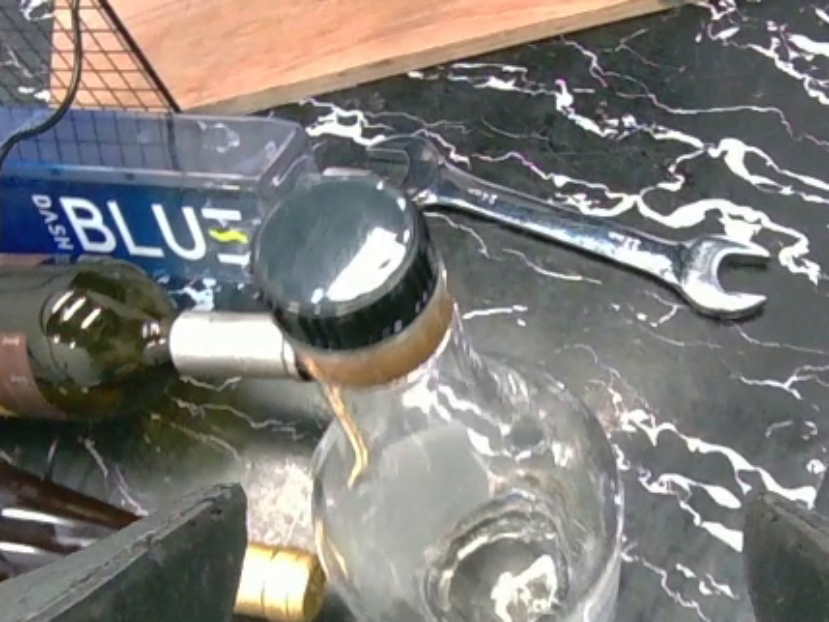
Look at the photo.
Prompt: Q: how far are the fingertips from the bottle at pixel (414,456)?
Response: 3.0 cm

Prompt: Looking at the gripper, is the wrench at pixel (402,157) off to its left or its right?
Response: left

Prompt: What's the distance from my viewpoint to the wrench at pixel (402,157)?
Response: 45.9 cm

